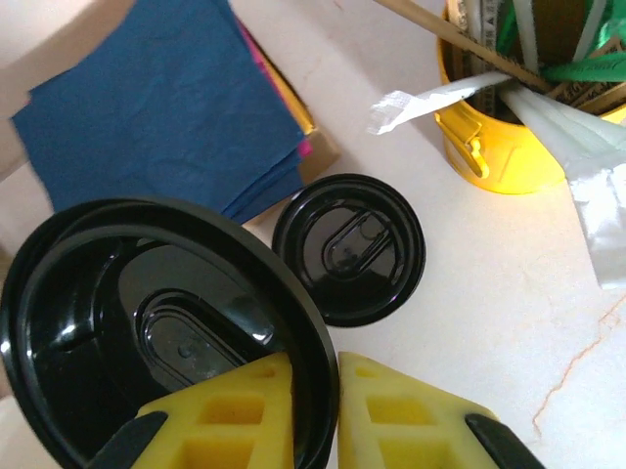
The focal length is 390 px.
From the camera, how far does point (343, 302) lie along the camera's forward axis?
22.1 cm

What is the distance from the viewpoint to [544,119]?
0.440 ft

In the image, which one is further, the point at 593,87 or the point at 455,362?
the point at 455,362

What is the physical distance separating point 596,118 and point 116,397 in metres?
0.173

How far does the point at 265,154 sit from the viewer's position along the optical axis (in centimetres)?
24.9

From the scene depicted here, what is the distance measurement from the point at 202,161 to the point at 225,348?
0.189 meters

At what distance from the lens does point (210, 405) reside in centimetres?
7.0

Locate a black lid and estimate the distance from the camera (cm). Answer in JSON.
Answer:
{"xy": [147, 332], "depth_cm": 11.1}

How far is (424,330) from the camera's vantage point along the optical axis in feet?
0.861

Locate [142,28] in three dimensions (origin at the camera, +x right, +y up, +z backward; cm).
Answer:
(-13.3, 16.2, -30.0)

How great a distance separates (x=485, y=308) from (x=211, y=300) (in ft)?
0.678

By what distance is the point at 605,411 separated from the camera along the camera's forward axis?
8.75 inches

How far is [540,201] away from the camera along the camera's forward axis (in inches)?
9.80

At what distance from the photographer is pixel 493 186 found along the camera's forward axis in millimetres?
244

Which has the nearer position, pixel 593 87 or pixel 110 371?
pixel 110 371

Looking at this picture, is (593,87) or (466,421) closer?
(466,421)

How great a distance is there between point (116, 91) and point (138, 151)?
5.9 centimetres

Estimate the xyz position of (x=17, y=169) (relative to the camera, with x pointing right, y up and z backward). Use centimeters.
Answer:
(-34.4, 7.6, -44.5)
